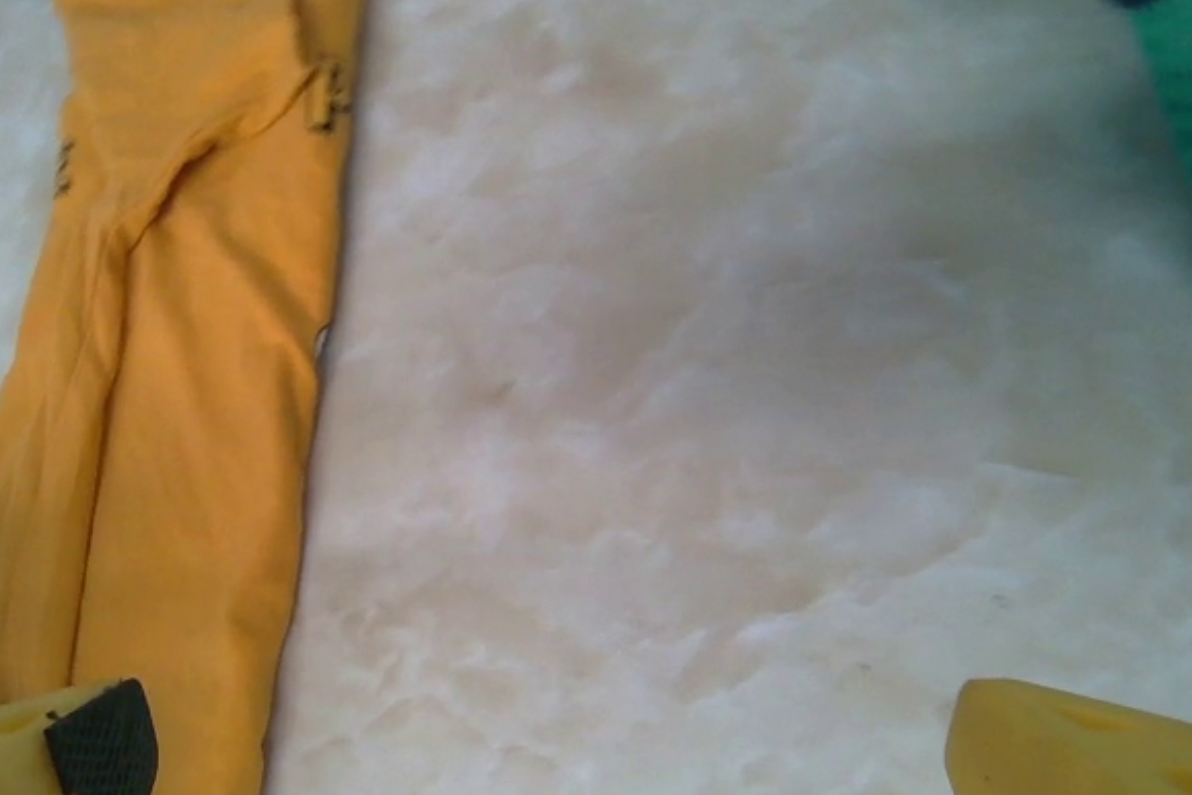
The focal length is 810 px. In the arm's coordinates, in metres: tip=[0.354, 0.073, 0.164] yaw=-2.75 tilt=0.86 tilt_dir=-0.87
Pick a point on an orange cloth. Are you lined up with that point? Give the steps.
Orange cloth: pixel (130, 550)
Where the gripper would land if lowered straight down: (727, 718)
Offset right in the picture ≈ -0.214 m
Offset up in the picture ≈ 0.060 m
Picture right, in the arm's axes = (cos(yaw), sin(yaw)) = (cos(-2.75), sin(-2.75)) = (-0.924, -0.382)
Picture up, in the arm's axes = (-sin(yaw), cos(yaw)) = (0.382, -0.924)
Move = offset right × picture right + offset up × picture up = -0.214 × (-0.924, -0.382) + 0.060 × (0.382, -0.924) = (0.221, 0.026) m
New position = tip + move = (0.354, 0.073) + (0.221, 0.026) = (0.575, 0.099) m
Length of the move = √(0.221² + 0.026²) = 0.223 m
Lined up (within 0.02 m)? 0.223 ≥ 0.02, so no
